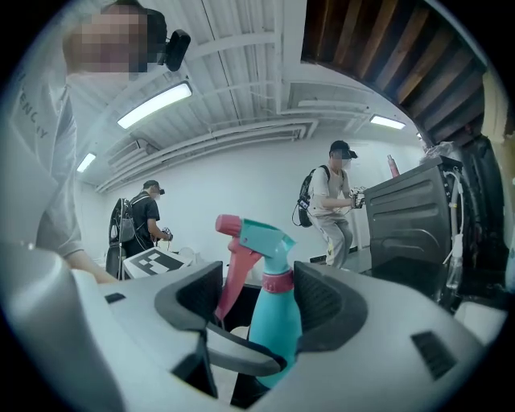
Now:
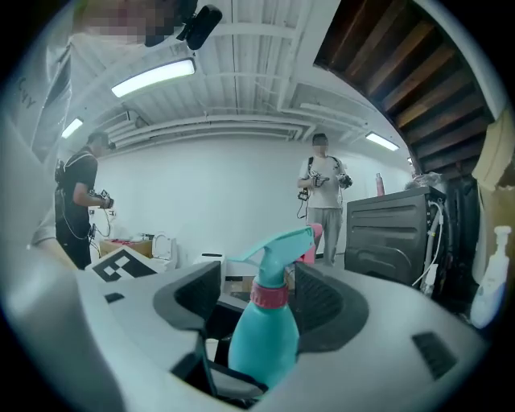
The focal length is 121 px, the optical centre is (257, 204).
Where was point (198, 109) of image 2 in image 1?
[202, 128]
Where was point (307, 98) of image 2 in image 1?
[303, 96]
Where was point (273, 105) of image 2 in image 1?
[272, 109]
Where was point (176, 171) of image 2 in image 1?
[192, 189]
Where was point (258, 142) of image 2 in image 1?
[265, 148]
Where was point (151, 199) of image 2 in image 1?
[172, 218]
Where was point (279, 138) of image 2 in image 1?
[284, 140]
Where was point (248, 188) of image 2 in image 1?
[262, 194]
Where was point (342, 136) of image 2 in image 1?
[346, 125]
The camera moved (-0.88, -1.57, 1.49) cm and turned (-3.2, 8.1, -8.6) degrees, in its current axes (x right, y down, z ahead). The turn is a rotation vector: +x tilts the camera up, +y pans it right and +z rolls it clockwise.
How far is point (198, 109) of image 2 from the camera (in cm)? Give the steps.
Same point in image 1: (202, 128)
Lens distortion: too large to triangulate
Depth by eye ≈ 166.7 cm
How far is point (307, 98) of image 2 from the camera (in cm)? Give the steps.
Same point in image 1: (303, 96)
Lens distortion: too large to triangulate
Depth by eye ≈ 145.9 cm
